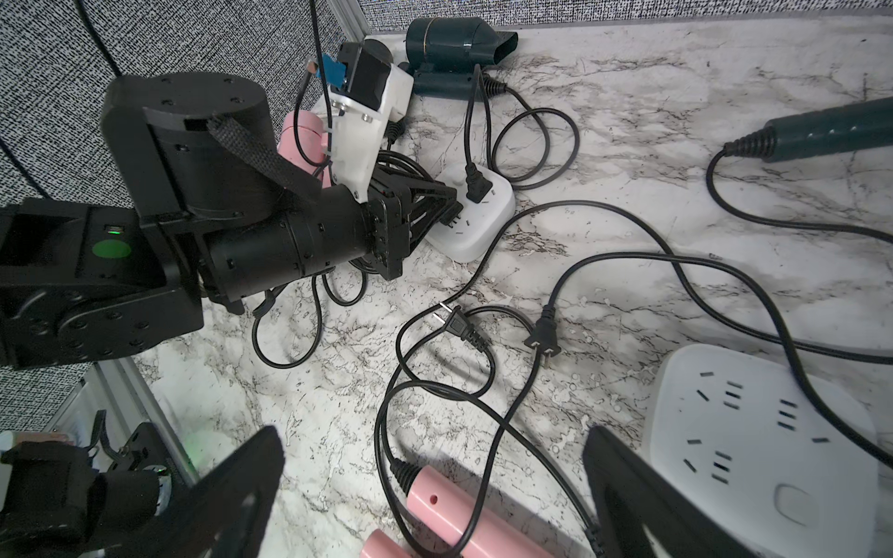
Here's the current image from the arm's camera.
Were both items moved onto the same ray from the camera without changing their distances, which would be the occluder, the black plug at pixel x=479, y=184 or the white power strip at pixel x=739, y=442?
Answer:
the white power strip
If a sideways scanning beam hits the white power strip at pixel x=739, y=442 after the black plug at pixel x=479, y=184, is it travelling toward the left or right?
Answer:
right
If you cropped inward from the right edge of this photo, which would be cut off first, the white power strip at pixel x=739, y=442 or the black plug at pixel x=479, y=184?
Answer:
the white power strip
Would the black plug at pixel x=479, y=184 need a longer hook than the white power strip at pixel x=739, y=442 to pull it in to the camera?
Answer:
yes
